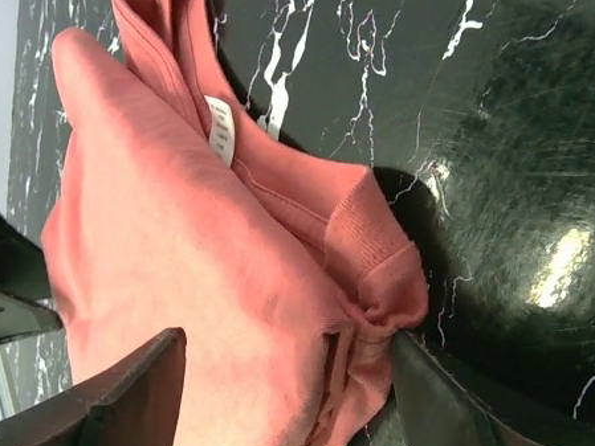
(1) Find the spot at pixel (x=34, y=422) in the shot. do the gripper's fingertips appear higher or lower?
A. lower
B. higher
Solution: B
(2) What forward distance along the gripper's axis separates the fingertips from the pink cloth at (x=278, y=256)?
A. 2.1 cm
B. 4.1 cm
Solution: A
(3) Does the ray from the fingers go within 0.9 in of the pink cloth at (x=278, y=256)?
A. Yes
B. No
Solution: A
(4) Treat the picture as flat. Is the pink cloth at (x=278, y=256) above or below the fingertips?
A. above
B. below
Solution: A
